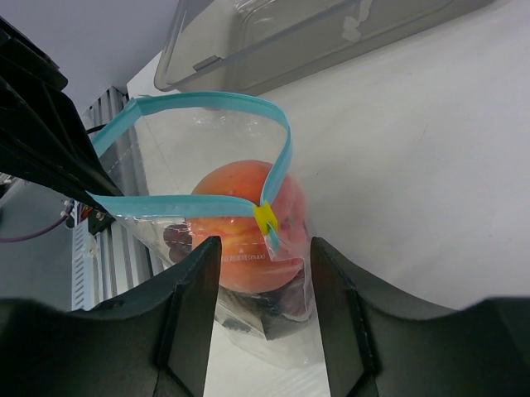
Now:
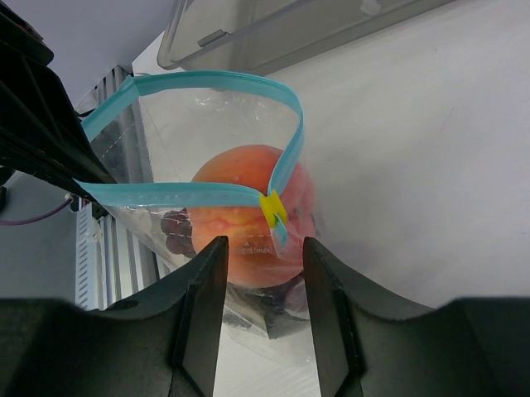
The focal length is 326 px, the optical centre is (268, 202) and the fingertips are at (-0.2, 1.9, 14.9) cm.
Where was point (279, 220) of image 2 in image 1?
[271, 228]
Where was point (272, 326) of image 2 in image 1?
[269, 327]
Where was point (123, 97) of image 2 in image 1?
[127, 116]
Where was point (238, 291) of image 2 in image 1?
[236, 295]
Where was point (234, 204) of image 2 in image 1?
[230, 215]
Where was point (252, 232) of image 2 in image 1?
[247, 241]
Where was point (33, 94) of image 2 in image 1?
[53, 117]
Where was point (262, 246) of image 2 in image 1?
[256, 253]
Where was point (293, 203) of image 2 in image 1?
[284, 213]
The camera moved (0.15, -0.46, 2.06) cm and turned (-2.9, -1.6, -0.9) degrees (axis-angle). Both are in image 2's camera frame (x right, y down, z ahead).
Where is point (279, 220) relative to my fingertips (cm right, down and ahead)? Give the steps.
Same point in image 1: (271, 228)
Lens distortion: small
With the camera's turn undone = (271, 228) rotated by (2.9, 1.6, 0.9) degrees = (280, 212)
Parallax in y = 212 − 220 = -8 px, too small to triangulate
Estimated depth ≈ 15.1 cm
Right of the camera = (x − centre x) × depth ÷ focal length = (279 − 268) × 15.1 ÷ 326 = 0.5 cm
Down from the camera = (y − centre y) × depth ÷ focal length = (220 − 202) × 15.1 ÷ 326 = 0.8 cm
Offset = (right, down, depth) − fingertips = (0.5, 0.8, 15.1) − (-0.2, 1.9, 14.9) = (0.7, -1.1, 0.2) cm
Between the fingers? maybe
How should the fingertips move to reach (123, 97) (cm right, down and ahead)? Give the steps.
Same point in image 1: (127, 116)
Lens distortion: small
With the camera's turn undone = (127, 116) rotated by (2.9, 1.6, 0.9) degrees = (137, 97)
Parallax in x = 137 − 123 = 14 px
Pixels from centre = 137 − 268 = -131 px
Depth = (focal length × move right − pixels from centre × move ahead) ÷ parallax = (326 × 0.15 − (-131) × 2.06) ÷ 14 = (48.9 − (-269.86)) ÷ 14 = 318.76 ÷ 14 = 22.8 cm
Right of the camera = (x − centre x) × depth ÷ focal length = (123 − 268) × 22.8 ÷ 326 = -10.1 cm
Down from the camera = (y − centre y) × depth ÷ focal length = (97 − 202) × 22.8 ÷ 326 = -7.3 cm
Offset = (right, down, depth) − fingertips = (-10.1, -7.3, 22.8) − (-0.2, 1.9, 14.9) = (-9.9, -9.2, 7.9) cm
Between the fingers? no
